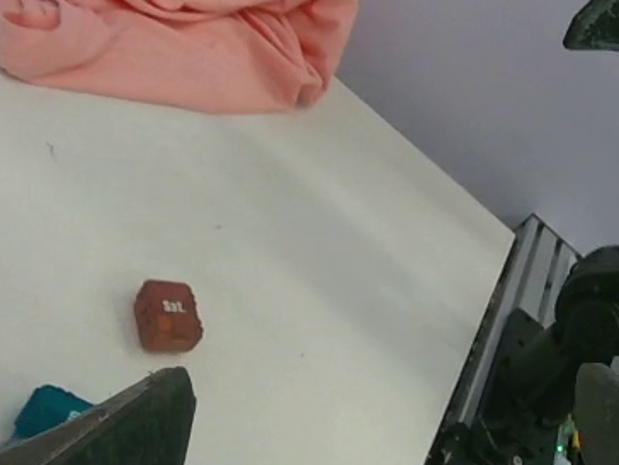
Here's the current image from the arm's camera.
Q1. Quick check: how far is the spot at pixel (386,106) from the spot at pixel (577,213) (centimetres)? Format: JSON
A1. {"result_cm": 25.5}

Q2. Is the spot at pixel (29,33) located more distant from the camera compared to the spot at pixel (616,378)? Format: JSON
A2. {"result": true}

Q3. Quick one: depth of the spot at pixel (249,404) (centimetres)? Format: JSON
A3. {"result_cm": 37.9}

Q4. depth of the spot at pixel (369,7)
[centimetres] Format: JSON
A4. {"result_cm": 74.6}

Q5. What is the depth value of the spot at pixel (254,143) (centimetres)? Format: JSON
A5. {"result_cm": 56.1}

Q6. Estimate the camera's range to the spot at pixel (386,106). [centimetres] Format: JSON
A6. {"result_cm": 78.6}

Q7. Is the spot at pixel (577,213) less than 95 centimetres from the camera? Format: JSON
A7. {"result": true}

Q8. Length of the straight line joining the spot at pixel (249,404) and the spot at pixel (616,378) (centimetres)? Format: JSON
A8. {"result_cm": 28.4}

